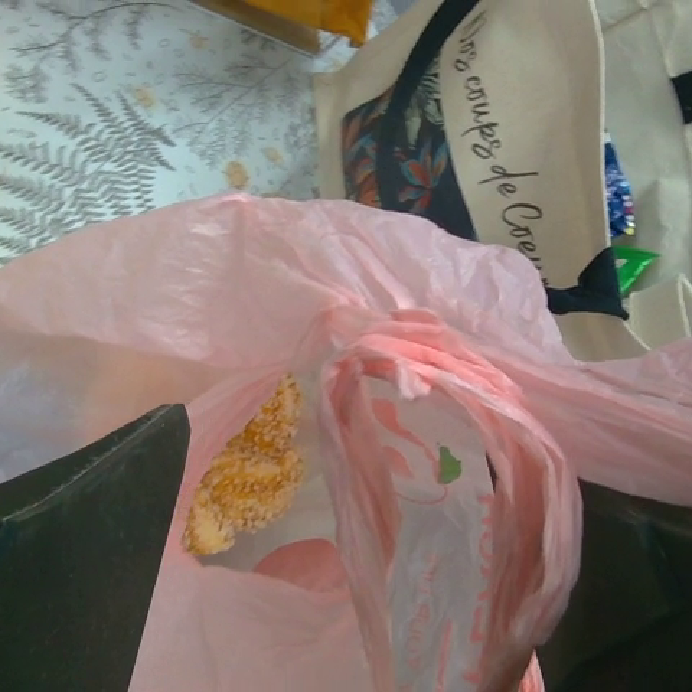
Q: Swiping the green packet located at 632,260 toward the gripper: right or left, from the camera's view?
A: left
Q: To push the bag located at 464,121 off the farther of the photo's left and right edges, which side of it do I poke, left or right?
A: right
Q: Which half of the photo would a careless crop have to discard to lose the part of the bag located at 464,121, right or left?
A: right
